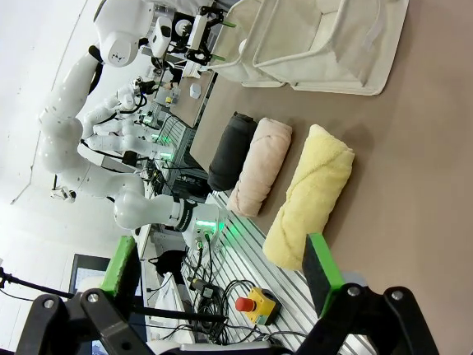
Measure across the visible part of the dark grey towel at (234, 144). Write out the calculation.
Physical size ≈ 20.9 cm
Edge pixels: (216, 190), (246, 116)
Size in the image = √((246 - 216)² + (190 - 116)²) = 80 px
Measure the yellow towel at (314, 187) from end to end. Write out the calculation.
Physical size ≈ 21.3 cm
Edge pixels: (283, 267), (335, 138)
Size in the image = √((335 - 283)² + (267 - 138)²) = 139 px
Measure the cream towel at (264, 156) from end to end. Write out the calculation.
Physical size ≈ 20.9 cm
Edge pixels: (242, 215), (278, 122)
Size in the image = √((278 - 242)² + (215 - 122)²) = 100 px
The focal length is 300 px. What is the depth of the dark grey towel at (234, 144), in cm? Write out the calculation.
Distance from the camera = focal length · physical size / size in the image = 300 · 20.9 / 80 = 78.4 cm
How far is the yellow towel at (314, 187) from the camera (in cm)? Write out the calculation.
Distance from the camera = focal length · physical size / size in the image = 300 · 21.3 / 139 = 46.0 cm
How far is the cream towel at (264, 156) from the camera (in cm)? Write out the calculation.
Distance from the camera = focal length · physical size / size in the image = 300 · 20.9 / 100 = 62.7 cm
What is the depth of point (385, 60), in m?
0.42
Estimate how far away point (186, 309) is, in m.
1.15
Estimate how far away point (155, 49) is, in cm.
64.6
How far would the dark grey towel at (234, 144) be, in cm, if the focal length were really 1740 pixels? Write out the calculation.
Distance from the camera = focal length · physical size / size in the image = 1740 · 20.9 / 80 = 454.6 cm
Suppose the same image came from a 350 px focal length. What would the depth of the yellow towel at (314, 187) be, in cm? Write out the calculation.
Distance from the camera = focal length · physical size / size in the image = 350 · 21.3 / 139 = 53.6 cm
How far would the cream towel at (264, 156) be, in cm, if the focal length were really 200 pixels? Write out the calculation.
Distance from the camera = focal length · physical size / size in the image = 200 · 20.9 / 100 = 41.8 cm
